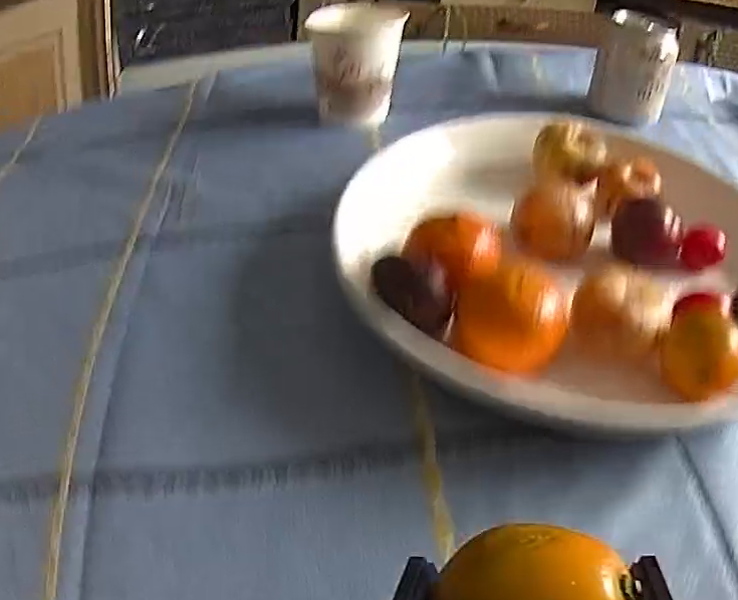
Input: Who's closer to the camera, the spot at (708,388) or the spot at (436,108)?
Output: The spot at (708,388)
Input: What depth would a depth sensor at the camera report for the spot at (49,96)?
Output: About 107.6 centimetres
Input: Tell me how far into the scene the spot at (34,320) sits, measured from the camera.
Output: About 31.3 centimetres
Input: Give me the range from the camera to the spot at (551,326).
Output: About 23.8 centimetres
